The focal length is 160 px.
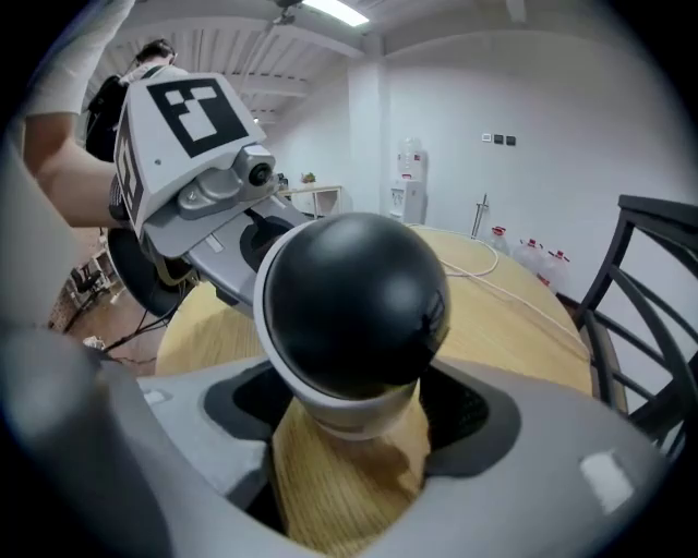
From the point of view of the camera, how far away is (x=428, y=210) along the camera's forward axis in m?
1.67

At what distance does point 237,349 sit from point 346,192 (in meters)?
2.81

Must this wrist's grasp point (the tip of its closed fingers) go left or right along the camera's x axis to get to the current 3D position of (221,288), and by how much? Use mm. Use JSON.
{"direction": "left", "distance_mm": 69}

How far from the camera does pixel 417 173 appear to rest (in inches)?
57.57

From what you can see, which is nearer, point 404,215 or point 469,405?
point 469,405

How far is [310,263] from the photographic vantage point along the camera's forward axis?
0.05m

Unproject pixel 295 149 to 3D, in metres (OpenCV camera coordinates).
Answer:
(-1.267, -2.765, 2.964)

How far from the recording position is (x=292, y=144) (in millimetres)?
2947

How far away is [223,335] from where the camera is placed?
146 millimetres

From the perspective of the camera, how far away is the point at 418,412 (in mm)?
91

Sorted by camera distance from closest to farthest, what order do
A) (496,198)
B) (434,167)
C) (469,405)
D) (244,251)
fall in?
(469,405), (244,251), (496,198), (434,167)

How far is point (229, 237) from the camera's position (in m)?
0.09

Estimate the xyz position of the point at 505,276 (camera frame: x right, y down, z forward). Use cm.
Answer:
(25.1, -0.1, 21.5)

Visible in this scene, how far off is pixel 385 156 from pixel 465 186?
958mm

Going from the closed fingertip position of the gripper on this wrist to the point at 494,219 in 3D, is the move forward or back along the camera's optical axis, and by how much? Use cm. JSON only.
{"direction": "forward", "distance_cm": 111.6}

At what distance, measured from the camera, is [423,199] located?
5.428 ft

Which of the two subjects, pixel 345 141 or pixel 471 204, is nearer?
pixel 471 204

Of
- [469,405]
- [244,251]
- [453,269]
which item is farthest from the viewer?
[453,269]

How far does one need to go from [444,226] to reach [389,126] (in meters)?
1.32

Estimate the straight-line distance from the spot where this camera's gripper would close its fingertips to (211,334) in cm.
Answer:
15.7

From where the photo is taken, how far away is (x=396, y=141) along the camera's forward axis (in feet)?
5.05

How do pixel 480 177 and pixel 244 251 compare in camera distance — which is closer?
pixel 244 251

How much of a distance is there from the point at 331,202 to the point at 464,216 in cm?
231.9

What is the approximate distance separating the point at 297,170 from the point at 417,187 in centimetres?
293.4

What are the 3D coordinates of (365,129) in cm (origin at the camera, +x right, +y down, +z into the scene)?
(15.0, -175.9, 157.6)

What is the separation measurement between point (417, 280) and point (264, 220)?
0.11 meters

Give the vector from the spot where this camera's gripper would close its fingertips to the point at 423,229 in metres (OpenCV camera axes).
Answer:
(0.195, -0.180, 0.307)
